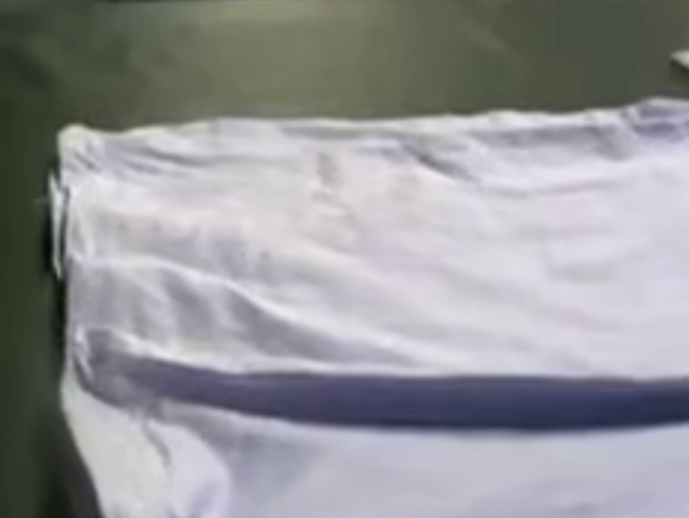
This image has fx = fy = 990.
For this image, determine the depth of point (22, 170). 0.441 m
How far away from the viewer does the shirt at pixel (558, 326) sit? 0.346 m
the depth at point (115, 103)? 0.515 m
How far away does point (121, 414) sit from the point where this was shot? 0.281 m
How far back from the lens is point (13, 37)? 0.599 m
Give the 3D distance separating point (594, 296) and the shirt at pixel (558, 326). 0.028 m
Is point (594, 296) set back farther from the camera than point (269, 182)? No
